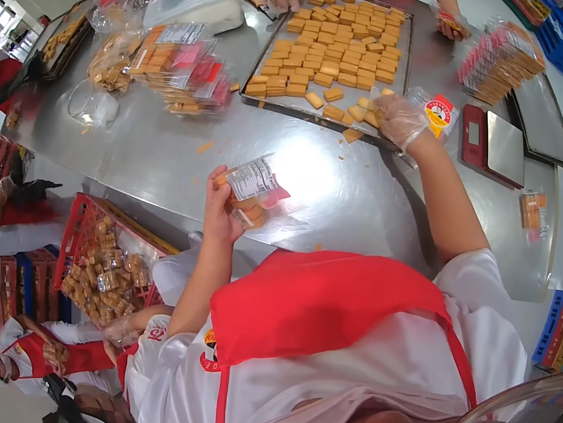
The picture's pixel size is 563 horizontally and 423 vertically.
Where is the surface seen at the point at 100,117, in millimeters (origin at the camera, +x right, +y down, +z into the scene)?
(-470, -233, 482)

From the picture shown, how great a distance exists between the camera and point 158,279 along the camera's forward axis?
32.87 inches

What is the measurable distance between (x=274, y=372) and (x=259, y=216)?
0.832 ft

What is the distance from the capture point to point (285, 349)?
20.7 cm

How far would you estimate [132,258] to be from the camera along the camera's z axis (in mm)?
1062

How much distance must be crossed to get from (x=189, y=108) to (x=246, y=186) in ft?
0.72

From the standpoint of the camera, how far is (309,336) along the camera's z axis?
8.45 inches

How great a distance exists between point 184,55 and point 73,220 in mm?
1586

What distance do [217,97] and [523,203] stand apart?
71.4cm

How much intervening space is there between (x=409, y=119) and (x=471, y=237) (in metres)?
0.21

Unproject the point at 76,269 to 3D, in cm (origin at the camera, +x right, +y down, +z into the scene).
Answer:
(-127.6, 37.5, 112.2)

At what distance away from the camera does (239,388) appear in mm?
179

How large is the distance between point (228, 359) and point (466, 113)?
2.050ft

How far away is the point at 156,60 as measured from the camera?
29.9 cm

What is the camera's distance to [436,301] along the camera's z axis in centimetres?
21.6

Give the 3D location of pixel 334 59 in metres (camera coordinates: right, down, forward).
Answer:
(0.108, -0.317, 0.442)

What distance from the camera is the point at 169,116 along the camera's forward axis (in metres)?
0.50

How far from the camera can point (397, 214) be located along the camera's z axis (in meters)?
0.42
